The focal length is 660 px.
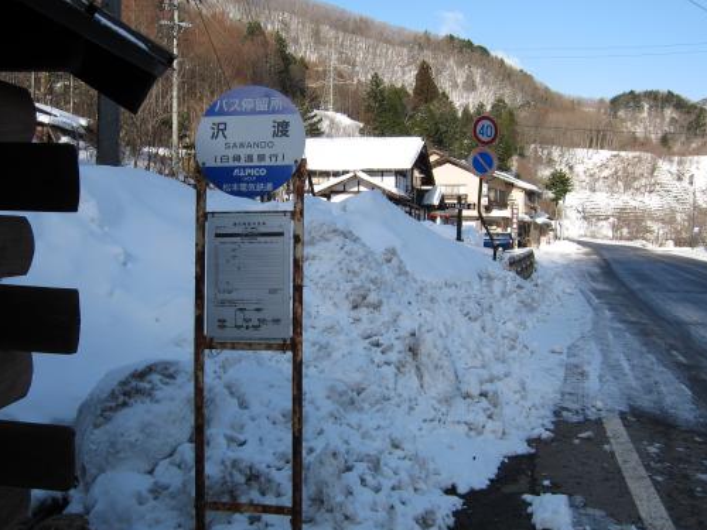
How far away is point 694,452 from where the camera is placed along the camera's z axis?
231 inches

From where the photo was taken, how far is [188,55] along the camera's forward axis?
32621mm

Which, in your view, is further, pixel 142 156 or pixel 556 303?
pixel 142 156

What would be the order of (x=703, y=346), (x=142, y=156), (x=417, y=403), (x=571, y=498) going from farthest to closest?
(x=142, y=156) → (x=703, y=346) → (x=417, y=403) → (x=571, y=498)

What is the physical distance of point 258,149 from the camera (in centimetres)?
330

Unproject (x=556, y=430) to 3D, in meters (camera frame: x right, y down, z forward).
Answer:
(1.94, 1.59, 6.40)

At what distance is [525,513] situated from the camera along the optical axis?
4.61 metres

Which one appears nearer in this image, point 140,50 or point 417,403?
point 140,50

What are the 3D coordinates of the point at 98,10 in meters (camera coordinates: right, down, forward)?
(-0.99, -0.98, 2.54)

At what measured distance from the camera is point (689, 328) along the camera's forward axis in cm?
1273

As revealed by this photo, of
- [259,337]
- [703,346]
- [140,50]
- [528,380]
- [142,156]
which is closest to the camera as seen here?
[140,50]

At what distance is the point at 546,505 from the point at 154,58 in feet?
12.6

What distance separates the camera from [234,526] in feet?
12.0

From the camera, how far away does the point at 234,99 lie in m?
3.30

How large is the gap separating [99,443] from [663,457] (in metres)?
4.59

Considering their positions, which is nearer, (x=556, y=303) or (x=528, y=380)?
(x=528, y=380)

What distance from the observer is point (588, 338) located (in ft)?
36.7

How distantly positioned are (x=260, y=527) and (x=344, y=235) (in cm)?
574

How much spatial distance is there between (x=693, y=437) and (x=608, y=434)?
0.78 metres

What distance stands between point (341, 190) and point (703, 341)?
30919 mm

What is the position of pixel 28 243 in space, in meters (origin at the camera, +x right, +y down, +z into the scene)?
(-1.38, -0.09, 2.76)

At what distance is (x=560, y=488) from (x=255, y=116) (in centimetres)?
361

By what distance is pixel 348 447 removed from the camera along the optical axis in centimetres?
452
